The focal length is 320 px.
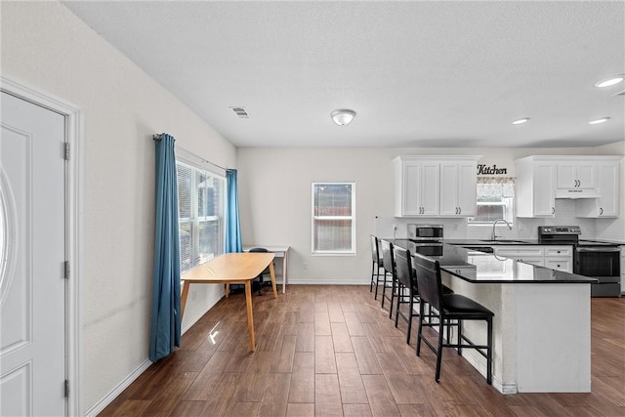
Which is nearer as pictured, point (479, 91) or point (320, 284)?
point (479, 91)

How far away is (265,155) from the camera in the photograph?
19.4 ft

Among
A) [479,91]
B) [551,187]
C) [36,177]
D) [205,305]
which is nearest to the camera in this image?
[36,177]

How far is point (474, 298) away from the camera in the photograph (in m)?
2.85

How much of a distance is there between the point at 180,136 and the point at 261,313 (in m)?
2.40

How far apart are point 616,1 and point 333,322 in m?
3.58

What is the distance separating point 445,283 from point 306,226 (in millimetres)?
2955

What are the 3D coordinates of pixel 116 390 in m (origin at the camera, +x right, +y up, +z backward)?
(-1.43, -1.33, -2.35)

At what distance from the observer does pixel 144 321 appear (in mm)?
2738

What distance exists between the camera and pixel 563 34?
2.09m

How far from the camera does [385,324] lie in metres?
3.82

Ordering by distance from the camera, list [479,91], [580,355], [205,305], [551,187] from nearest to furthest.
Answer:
[580,355], [479,91], [205,305], [551,187]

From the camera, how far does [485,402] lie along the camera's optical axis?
89.3 inches

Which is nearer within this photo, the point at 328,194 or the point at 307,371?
the point at 307,371

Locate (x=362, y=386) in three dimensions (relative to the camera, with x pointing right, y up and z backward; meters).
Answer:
(0.39, -1.38, -2.48)

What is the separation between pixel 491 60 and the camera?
8.06 feet

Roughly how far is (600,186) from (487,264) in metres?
4.07

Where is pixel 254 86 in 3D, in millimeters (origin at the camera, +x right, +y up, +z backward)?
(-541, 1136, -2986)

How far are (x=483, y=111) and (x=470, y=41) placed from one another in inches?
71.9

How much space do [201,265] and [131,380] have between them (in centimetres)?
152

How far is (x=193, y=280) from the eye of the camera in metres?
3.04

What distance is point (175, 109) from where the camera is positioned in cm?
330

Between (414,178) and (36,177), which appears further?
(414,178)
